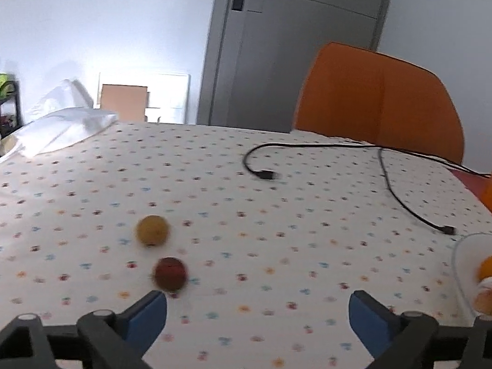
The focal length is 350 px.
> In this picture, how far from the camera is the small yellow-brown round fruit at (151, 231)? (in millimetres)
around 279 mm
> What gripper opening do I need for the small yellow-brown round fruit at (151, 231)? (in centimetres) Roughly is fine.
around 3 cm
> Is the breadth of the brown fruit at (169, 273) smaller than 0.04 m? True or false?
true
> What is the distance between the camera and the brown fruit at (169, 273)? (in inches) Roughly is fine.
around 10 in
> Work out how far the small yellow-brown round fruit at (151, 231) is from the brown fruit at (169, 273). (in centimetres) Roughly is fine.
around 5 cm
